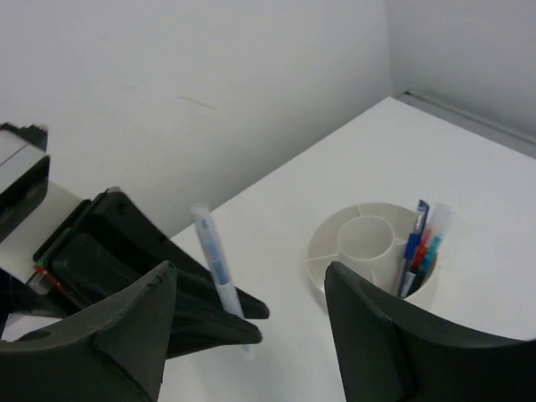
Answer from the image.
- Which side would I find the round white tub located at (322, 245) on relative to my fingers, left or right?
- right
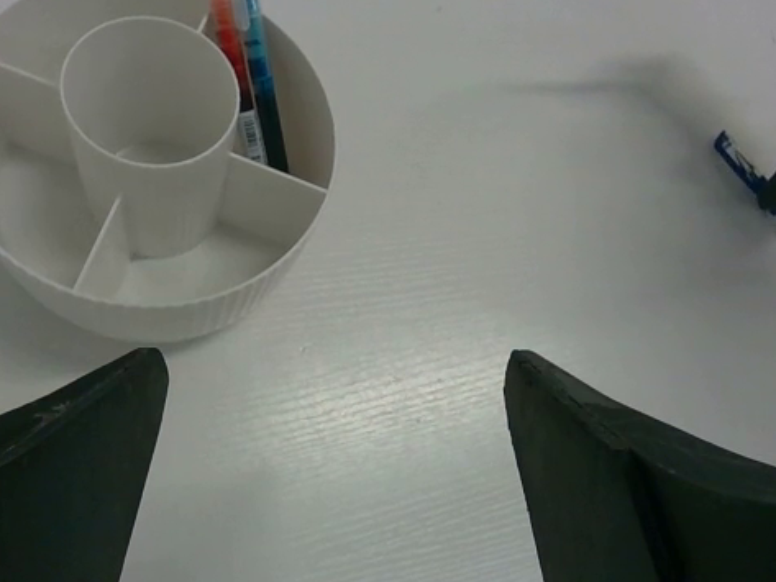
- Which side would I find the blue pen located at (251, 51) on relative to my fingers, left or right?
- left
